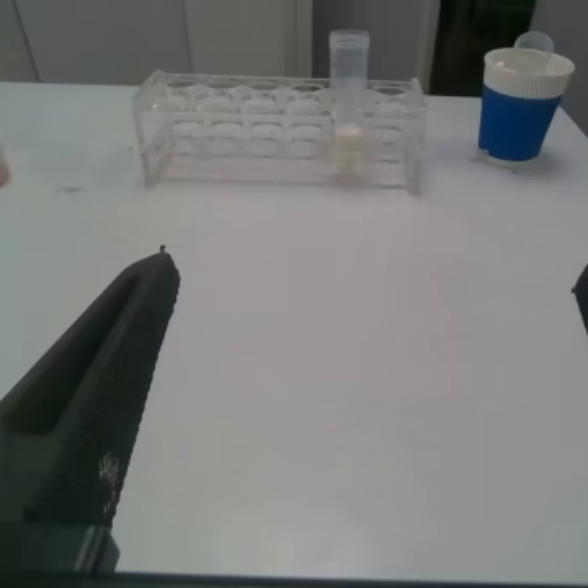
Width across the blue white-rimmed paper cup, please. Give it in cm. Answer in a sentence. My estimate is 6.4 centimetres.
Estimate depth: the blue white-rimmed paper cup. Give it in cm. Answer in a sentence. It's about 45.6 centimetres away.
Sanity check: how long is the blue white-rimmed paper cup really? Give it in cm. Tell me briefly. Around 9.5 centimetres, longest side.
